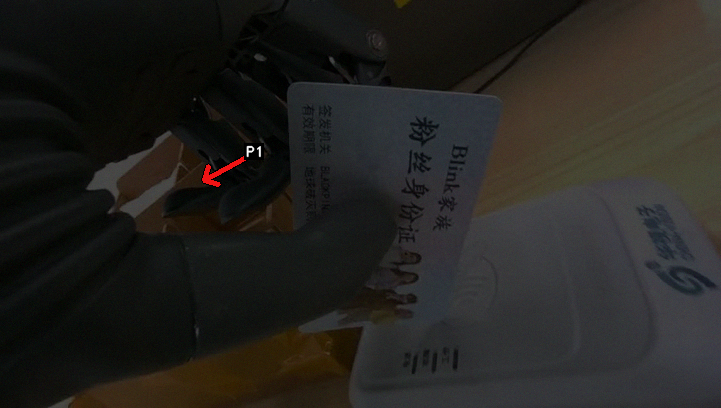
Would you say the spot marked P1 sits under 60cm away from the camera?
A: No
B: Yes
B: Yes
